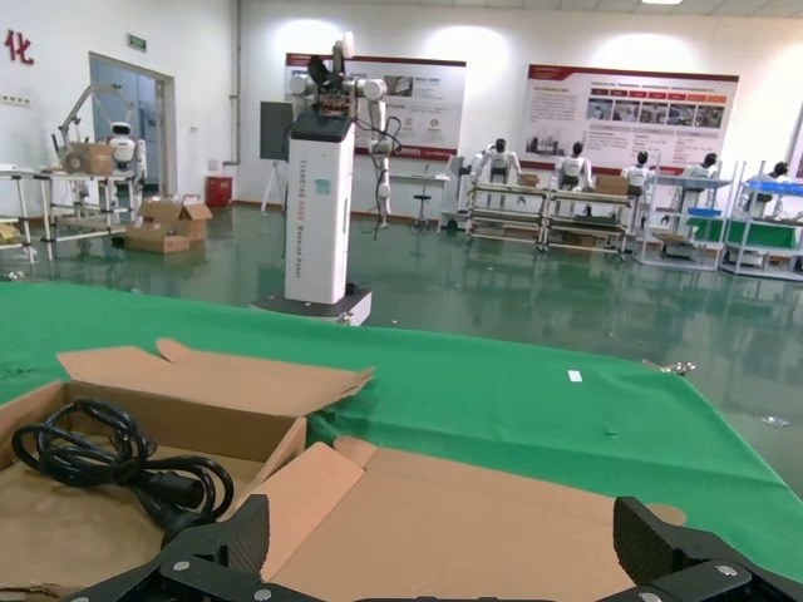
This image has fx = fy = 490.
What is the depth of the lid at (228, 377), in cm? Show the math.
Physical size ≈ 31.9 cm
Edges: (63, 352), (346, 396)
Size in the image = √((346 - 63)² + (396 - 352)²) = 286 px
Distance from the camera = focal length × physical size / size in the image = 490 × 31.9 / 286 = 54.7 cm
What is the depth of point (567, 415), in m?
0.592
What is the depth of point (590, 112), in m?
6.213
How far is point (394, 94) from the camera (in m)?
6.471
